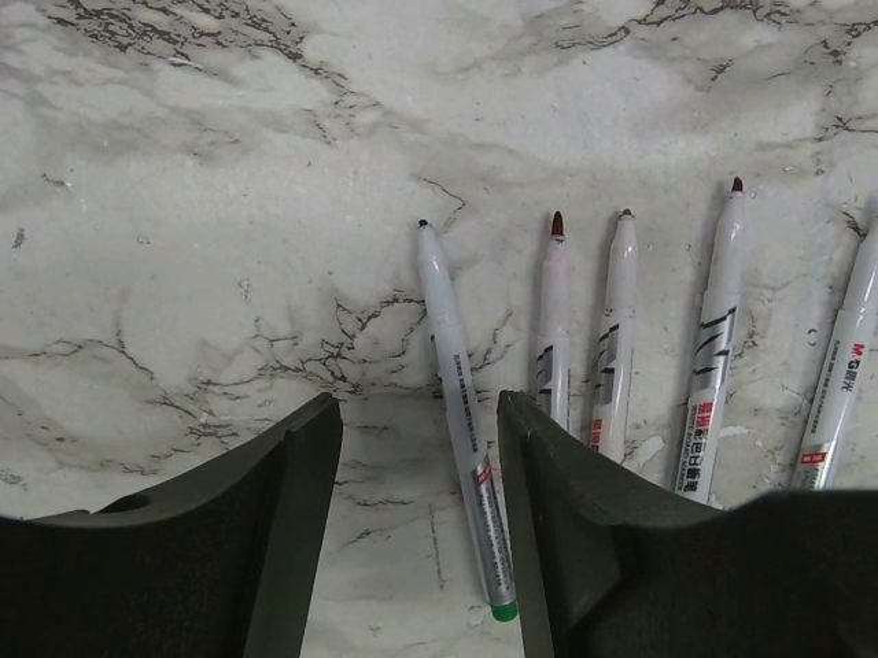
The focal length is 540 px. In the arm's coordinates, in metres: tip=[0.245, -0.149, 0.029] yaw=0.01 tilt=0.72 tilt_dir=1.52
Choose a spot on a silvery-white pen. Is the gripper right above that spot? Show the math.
Silvery-white pen: at (715, 342)
Spot straight below the gripper: (417, 386)
Offset right in the picture ≈ 0.089 m
Offset up in the picture ≈ 0.014 m
Picture right, in the arm's axes = (cos(yaw), sin(yaw)) = (cos(0.01), sin(0.01)) = (1.000, 0.010)
Picture up, in the arm's axes = (-sin(yaw), cos(yaw)) = (-0.010, 1.000)
Move = offset right × picture right + offset up × picture up = 0.089 × (1.000, 0.010) + 0.014 × (-0.010, 1.000) = (0.089, 0.015) m
Target = tip + move = (0.245, -0.149) + (0.089, 0.015) = (0.334, -0.134) m
Distance to move = √(0.089² + 0.015²) = 0.090 m
Lined up (within 0.02 m)? 0.090 ≥ 0.02, so no
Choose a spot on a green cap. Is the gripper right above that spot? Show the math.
Green cap: at (504, 613)
Spot straight below the gripper: (417, 386)
Offset right in the picture ≈ 0.027 m
Offset up in the picture ≈ -0.076 m
Picture right, in the arm's axes = (cos(yaw), sin(yaw)) = (cos(0.01), sin(0.01)) = (1.000, 0.010)
Picture up, in the arm's axes = (-sin(yaw), cos(yaw)) = (-0.010, 1.000)
Move = offset right × picture right + offset up × picture up = 0.027 × (1.000, 0.010) + (-0.076) × (-0.010, 1.000) = (0.028, -0.076) m
Target = tip + move = (0.245, -0.149) + (0.028, -0.076) = (0.273, -0.225) m
Distance to move = √(0.028² + (-0.076)²) = 0.081 m
Lined up (within 0.02 m)? 0.081 ≥ 0.02, so no
